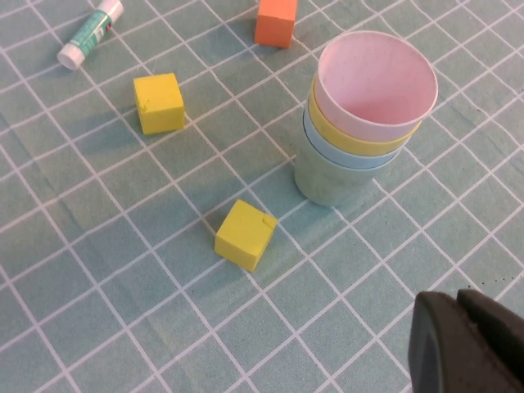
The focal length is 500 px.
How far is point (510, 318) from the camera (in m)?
0.099
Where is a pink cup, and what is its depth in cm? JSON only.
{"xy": [375, 83], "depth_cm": 35.9}
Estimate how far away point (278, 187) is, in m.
0.429
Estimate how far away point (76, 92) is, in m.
0.448
